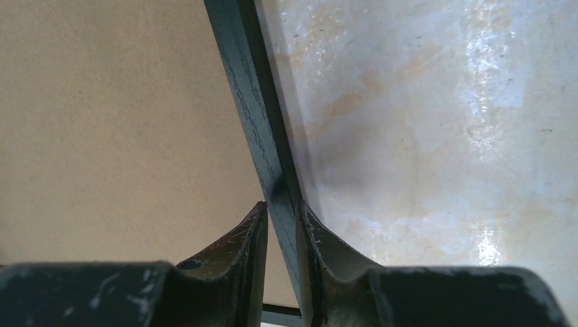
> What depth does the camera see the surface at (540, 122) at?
11.4cm
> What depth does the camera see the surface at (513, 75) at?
11.0cm
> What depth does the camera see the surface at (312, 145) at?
15.1cm
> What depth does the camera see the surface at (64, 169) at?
22.7cm
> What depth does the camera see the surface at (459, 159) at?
13.1cm
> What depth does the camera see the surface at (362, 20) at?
11.7cm
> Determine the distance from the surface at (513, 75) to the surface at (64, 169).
28.8cm
